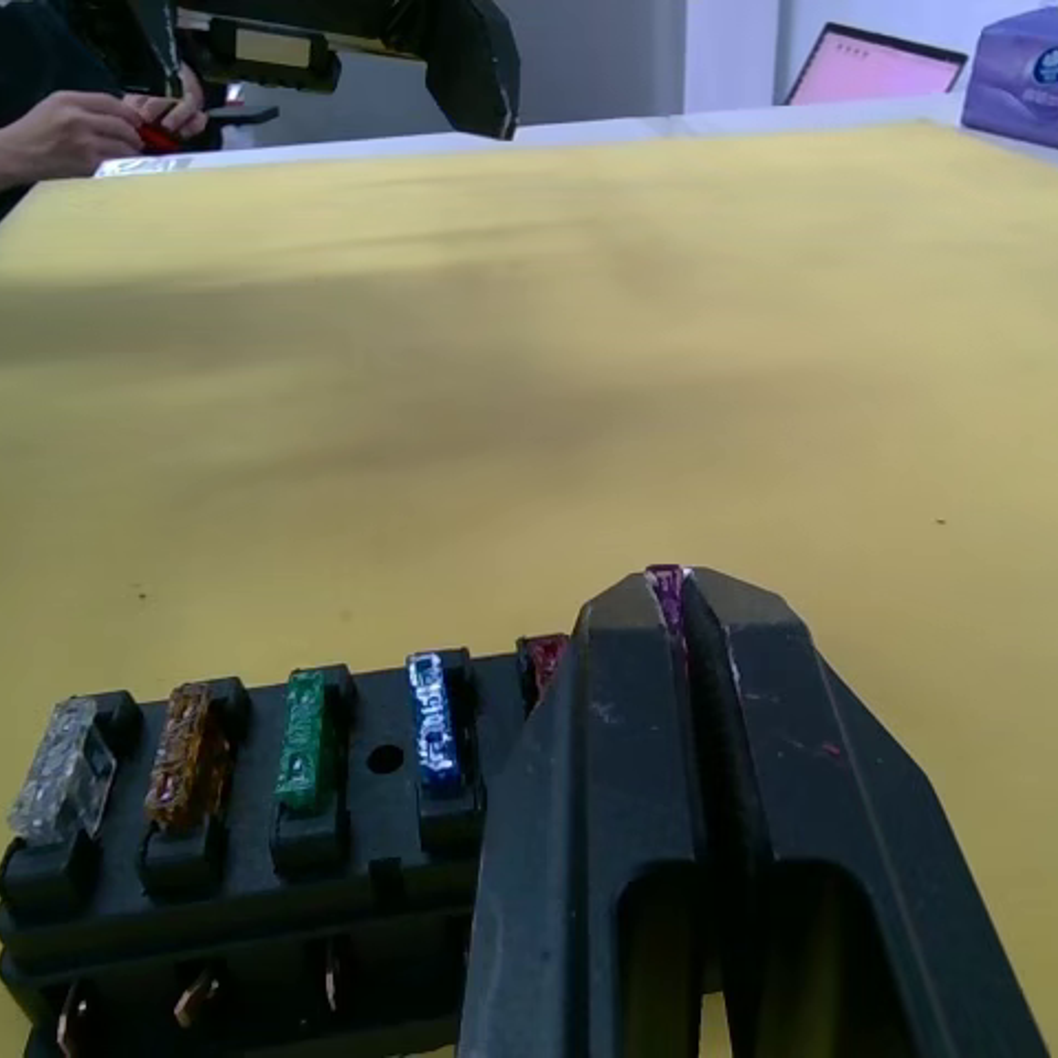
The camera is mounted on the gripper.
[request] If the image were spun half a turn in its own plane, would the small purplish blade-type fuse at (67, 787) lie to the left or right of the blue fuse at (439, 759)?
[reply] right
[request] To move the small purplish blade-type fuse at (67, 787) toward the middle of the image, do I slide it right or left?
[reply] right
